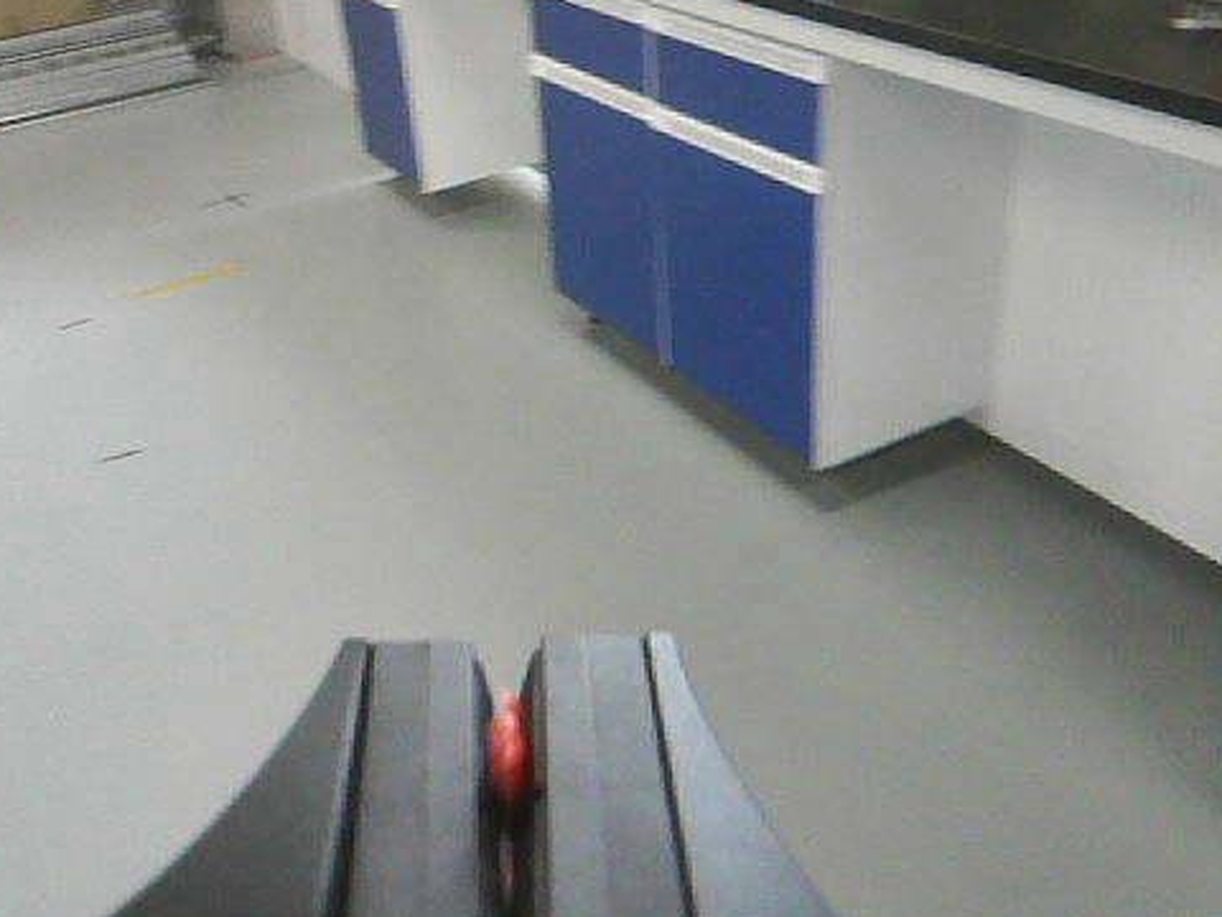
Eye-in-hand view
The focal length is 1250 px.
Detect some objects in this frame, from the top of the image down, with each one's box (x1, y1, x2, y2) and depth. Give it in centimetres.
- blue cabinet: [654, 31, 820, 163], 160.9 cm
- blue cabinet: [540, 82, 664, 354], 210.9 cm
- blue cabinet: [657, 135, 815, 456], 177.5 cm

